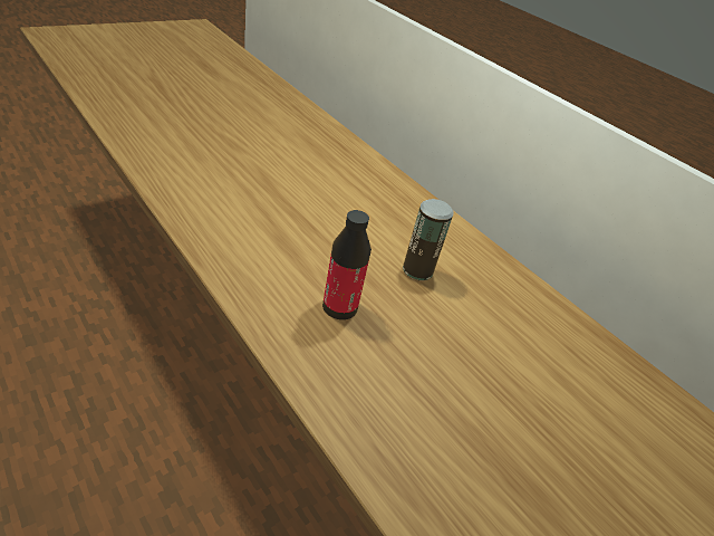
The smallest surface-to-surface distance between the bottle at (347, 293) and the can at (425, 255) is 114 mm.
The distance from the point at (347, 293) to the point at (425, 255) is 164 mm.
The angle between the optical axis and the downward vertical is 50°.
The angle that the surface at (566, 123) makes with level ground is 90°.
